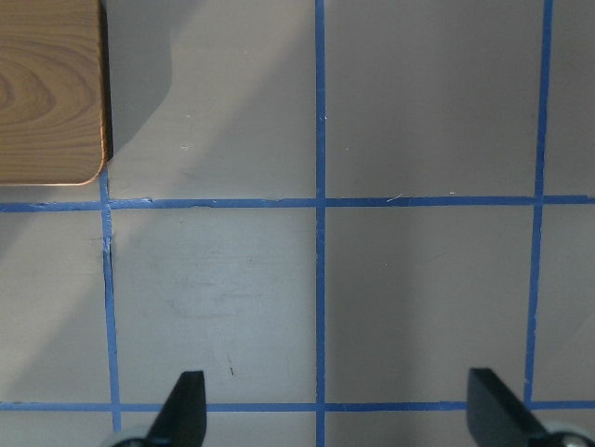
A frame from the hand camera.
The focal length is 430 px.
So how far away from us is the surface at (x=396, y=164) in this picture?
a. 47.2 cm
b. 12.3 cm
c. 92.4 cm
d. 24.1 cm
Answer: a. 47.2 cm
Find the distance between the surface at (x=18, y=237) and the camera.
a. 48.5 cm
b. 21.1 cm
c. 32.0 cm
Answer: a. 48.5 cm
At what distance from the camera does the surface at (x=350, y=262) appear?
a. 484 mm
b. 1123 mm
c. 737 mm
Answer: a. 484 mm
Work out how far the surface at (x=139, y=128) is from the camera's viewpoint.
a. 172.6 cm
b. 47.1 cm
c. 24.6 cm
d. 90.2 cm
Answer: b. 47.1 cm
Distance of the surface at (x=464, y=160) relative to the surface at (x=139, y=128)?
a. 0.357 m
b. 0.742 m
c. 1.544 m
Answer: a. 0.357 m
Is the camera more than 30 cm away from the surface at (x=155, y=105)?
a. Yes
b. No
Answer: a. Yes
